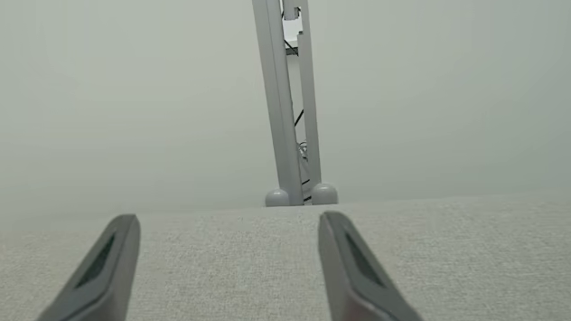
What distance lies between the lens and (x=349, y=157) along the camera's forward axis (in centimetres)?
68.8

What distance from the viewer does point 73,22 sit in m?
0.622

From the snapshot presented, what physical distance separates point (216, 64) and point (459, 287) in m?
0.461

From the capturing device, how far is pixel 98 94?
2.168 feet

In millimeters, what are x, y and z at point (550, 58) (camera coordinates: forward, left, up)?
(612, -328, 127)

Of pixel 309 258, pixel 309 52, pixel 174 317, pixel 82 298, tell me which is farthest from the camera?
pixel 309 52

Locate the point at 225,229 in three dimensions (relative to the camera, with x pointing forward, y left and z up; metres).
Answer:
(0.383, 0.053, -0.060)

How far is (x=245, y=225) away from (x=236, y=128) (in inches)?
11.99

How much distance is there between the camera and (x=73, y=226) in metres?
0.417

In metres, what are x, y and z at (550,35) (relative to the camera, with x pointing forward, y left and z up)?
(0.601, -0.322, 0.152)

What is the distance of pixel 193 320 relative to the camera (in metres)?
0.268

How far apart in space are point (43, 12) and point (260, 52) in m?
0.322

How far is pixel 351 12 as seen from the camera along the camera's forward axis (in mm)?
608

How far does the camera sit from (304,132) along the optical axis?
680 mm

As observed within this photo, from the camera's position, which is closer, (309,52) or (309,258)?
(309,258)

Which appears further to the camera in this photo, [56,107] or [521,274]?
[56,107]

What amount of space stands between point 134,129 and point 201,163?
0.386 feet

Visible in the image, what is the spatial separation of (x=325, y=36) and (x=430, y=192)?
0.277 metres

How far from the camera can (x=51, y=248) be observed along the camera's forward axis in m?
0.376

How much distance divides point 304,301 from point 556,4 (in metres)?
0.517

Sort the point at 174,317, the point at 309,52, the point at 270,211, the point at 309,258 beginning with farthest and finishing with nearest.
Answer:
the point at 309,52, the point at 270,211, the point at 309,258, the point at 174,317

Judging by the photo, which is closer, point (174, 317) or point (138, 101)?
point (174, 317)

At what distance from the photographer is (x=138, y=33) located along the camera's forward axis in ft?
2.046
